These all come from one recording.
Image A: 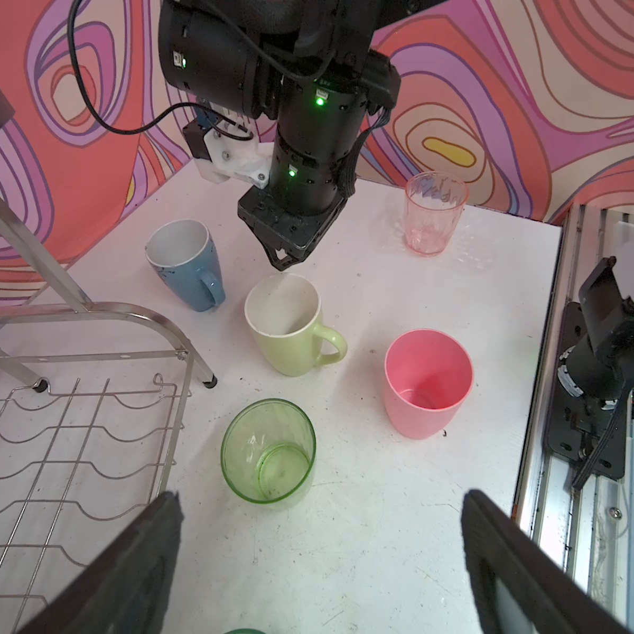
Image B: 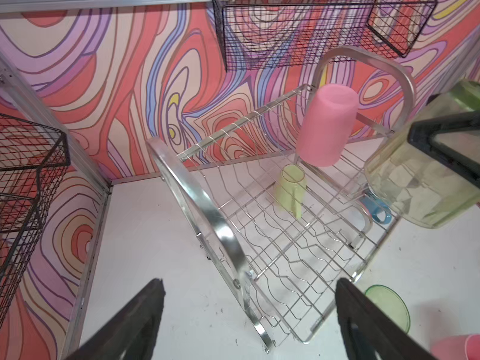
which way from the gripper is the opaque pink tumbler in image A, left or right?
Right.
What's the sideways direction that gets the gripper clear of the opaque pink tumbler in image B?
Left.
